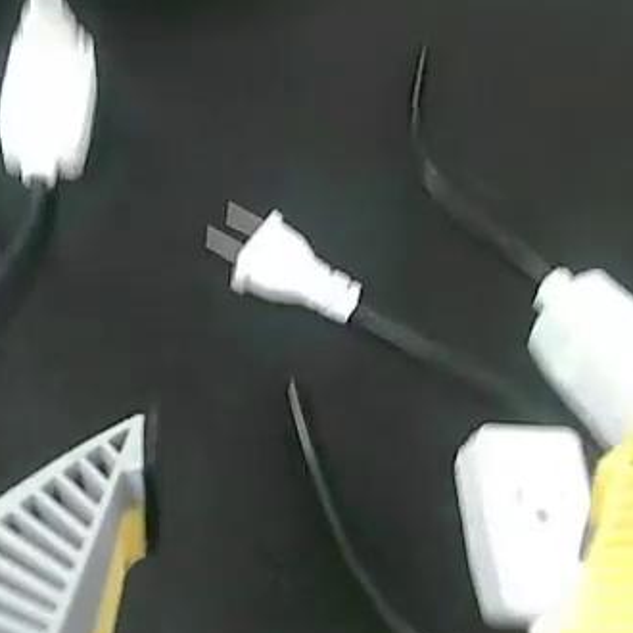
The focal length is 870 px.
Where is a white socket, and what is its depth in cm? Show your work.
Position in the image: (520, 518)
Edge pixels: (514, 425), (541, 615)
Apparent span = sqrt((541 - 514)^2 + (615 - 425)^2) = 192 px
Real span ≈ 4.8 cm
Distance from the camera = focal length * real span / apparent span = 870 * 4.8 / 192 = 21.8 cm
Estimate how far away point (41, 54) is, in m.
0.297
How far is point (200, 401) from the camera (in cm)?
25.6
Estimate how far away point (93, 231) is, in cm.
28.3
